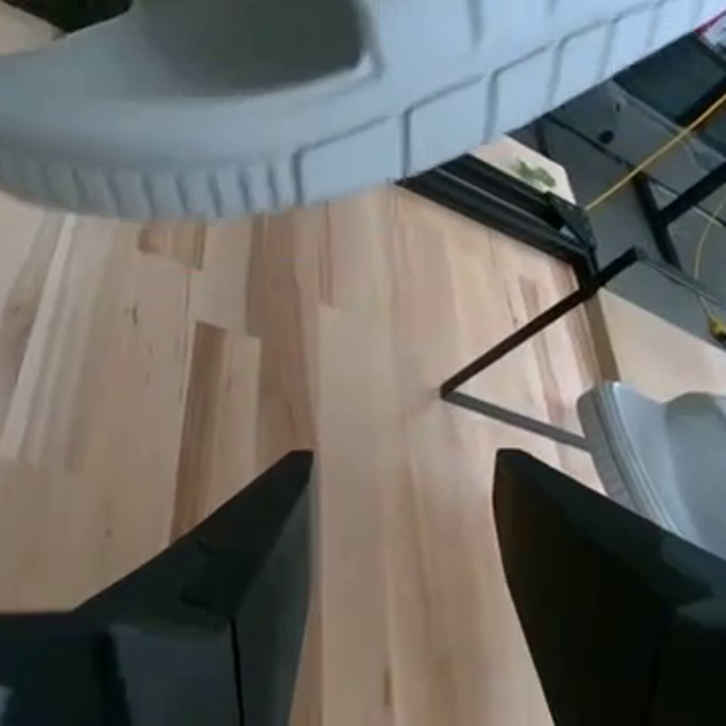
Which way would a fan aimed from the thin dark metal bar located at (456,396) at the grey-beige slide located at (210,109) push the air, right or left as seen by the camera? Answer: left
If the aim is to nudge the thin dark metal bar located at (456,396) so it ends up further from the grey-beige slide located at (210,109), should the gripper contact the thin dark metal bar located at (456,396) on its left or right side from the camera's perspective? Answer: left
